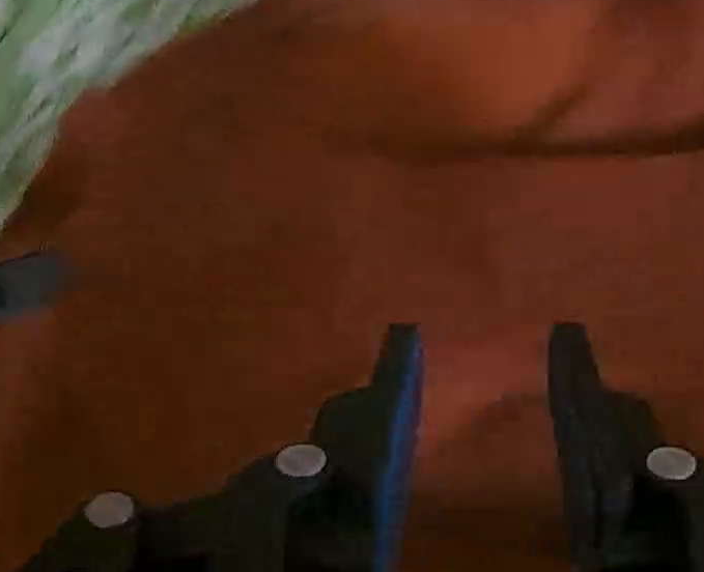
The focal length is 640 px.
Of point 642,341 and point 196,253, the more distant from the viewpoint is point 196,253.
The segment joining point 528,292 and point 146,131 has a length of 19.8 cm.
Along the camera's viewing axis, point 146,131 is 28.0 cm out.
